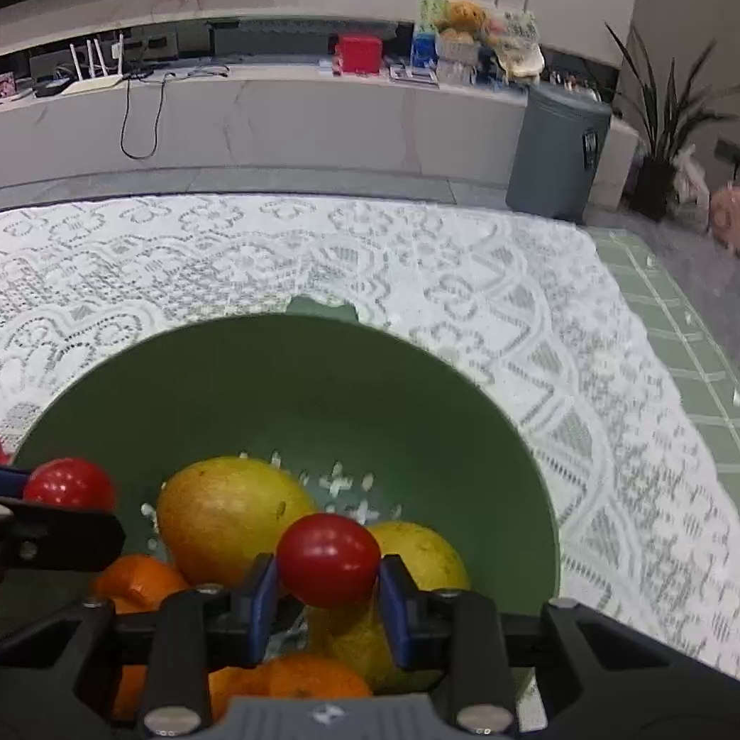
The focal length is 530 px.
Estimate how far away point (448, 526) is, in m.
0.23
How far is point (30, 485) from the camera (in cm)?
14.8
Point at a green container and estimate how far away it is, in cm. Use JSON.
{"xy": [351, 407], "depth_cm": 24.7}
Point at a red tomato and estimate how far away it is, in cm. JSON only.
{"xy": [328, 558], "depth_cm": 14.2}
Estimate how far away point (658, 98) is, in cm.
130.5
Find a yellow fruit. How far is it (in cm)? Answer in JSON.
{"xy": [225, 509], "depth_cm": 19.5}
